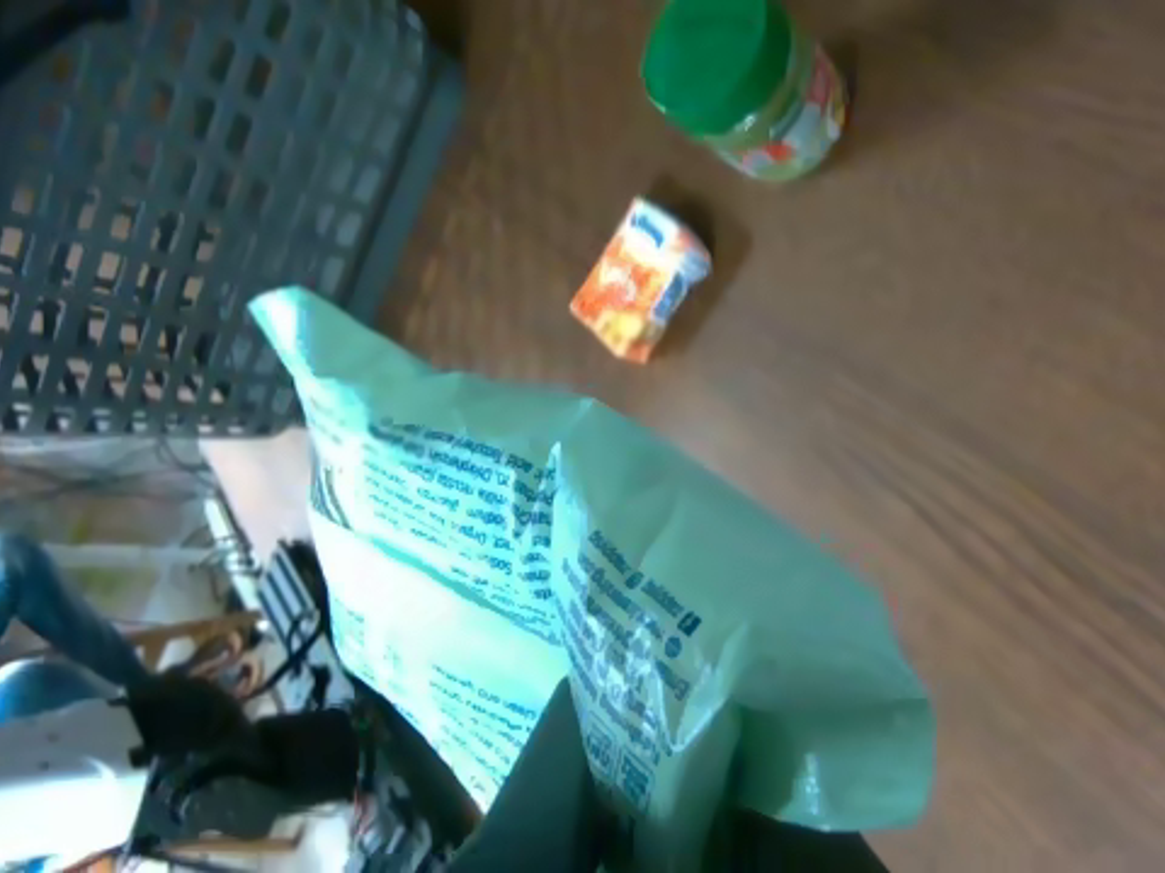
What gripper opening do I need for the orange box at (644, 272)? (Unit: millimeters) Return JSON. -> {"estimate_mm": 77}
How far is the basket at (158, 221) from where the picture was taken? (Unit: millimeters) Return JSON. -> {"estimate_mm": 484}
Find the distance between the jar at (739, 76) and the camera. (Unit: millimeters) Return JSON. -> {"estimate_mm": 330}
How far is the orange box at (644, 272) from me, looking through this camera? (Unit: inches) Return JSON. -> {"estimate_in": 16.8}
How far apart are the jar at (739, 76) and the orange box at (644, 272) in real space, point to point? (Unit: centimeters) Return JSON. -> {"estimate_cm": 12.2}
